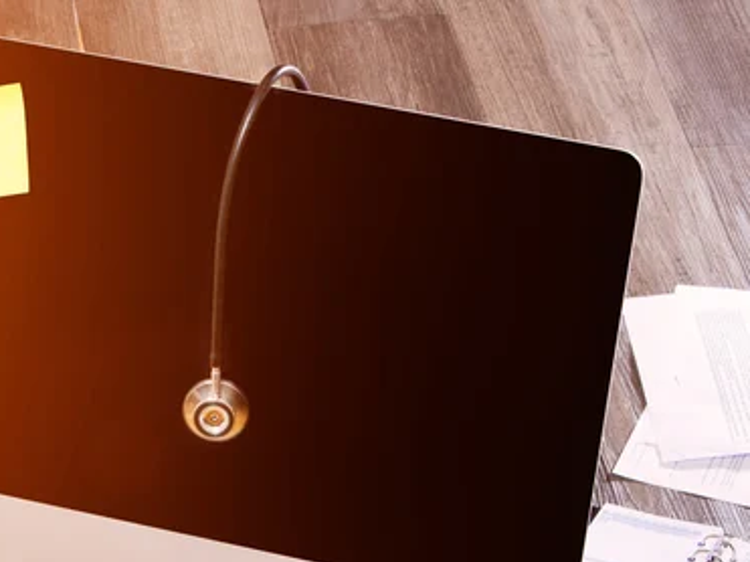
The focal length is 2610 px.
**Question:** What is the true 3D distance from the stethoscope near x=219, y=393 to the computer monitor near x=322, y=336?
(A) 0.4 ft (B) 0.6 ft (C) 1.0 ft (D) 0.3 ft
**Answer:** (D) 0.3 ft

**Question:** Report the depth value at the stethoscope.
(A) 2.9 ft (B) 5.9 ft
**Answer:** (B) 5.9 ft

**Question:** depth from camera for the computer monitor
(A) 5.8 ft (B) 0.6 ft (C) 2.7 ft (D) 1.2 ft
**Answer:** (A) 5.8 ft

